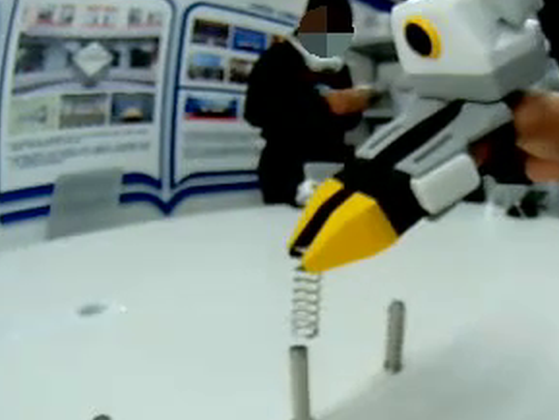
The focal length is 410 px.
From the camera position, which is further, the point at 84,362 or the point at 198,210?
the point at 198,210

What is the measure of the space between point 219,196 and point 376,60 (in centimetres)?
179.2

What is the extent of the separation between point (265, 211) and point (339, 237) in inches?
39.42

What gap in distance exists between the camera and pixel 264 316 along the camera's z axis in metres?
0.428

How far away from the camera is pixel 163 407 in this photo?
0.263 metres

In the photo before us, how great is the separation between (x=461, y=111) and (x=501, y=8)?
6.3 cm

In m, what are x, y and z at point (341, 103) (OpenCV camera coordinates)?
(0.218, -0.412, 1.535)

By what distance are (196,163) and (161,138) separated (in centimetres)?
27.9

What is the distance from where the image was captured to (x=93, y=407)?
26.0cm

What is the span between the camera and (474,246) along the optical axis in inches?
29.98

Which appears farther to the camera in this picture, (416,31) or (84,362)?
(84,362)

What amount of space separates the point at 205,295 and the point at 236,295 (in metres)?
0.040

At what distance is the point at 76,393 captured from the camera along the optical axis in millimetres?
279

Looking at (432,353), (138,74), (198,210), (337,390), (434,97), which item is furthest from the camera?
(198,210)

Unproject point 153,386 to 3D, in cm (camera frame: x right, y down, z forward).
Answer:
(-10.6, 12.9, 29.2)

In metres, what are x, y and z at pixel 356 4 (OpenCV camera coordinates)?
(0.509, -1.713, 3.066)

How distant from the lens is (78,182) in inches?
72.13

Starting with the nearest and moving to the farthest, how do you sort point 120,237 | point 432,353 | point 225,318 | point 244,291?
1. point 432,353
2. point 225,318
3. point 244,291
4. point 120,237

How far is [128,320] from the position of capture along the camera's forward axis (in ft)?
1.392

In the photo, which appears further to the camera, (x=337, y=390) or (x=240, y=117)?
(x=240, y=117)

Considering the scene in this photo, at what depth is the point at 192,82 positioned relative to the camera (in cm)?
234.6

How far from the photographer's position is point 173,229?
0.969 meters

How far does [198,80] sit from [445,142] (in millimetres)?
2374
